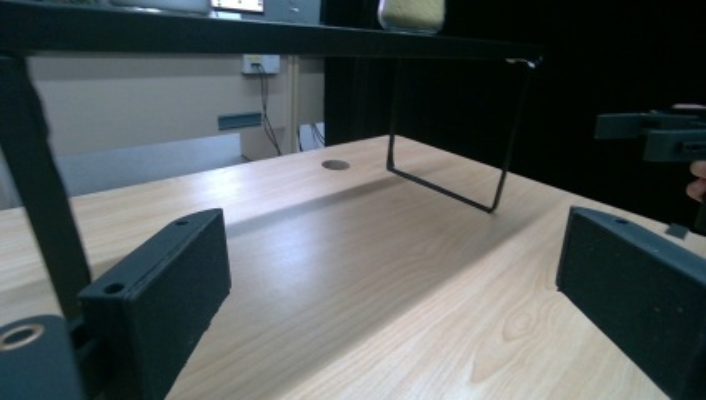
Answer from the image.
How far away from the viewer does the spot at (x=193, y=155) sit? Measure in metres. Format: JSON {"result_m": 2.41}
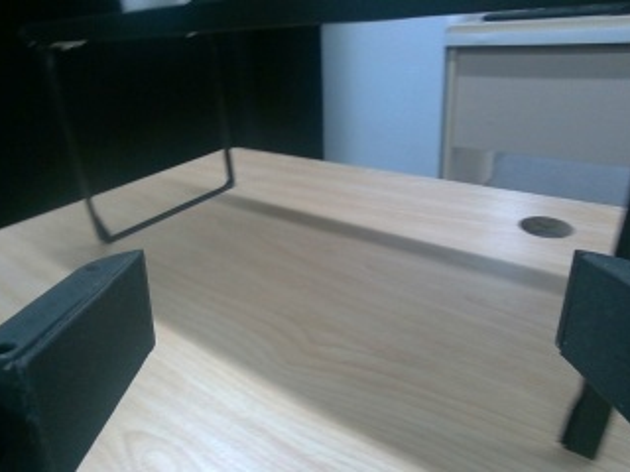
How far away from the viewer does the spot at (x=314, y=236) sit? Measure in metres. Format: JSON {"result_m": 0.55}
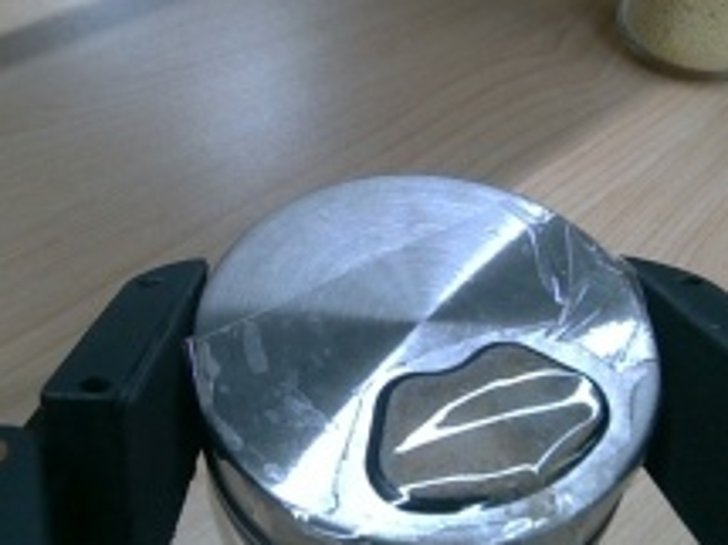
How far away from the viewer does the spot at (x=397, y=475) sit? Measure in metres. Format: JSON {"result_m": 0.07}
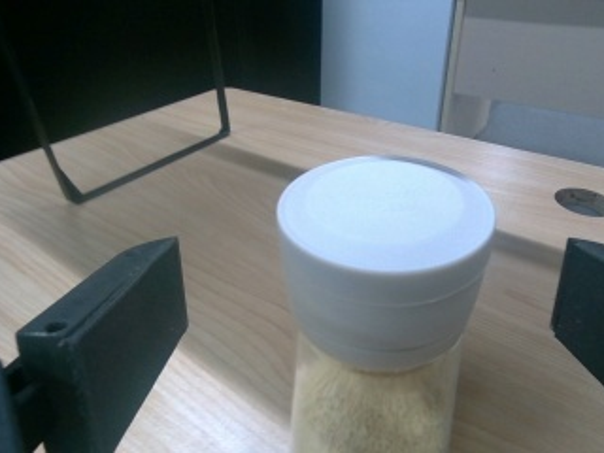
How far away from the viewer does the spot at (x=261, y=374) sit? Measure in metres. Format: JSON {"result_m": 0.28}
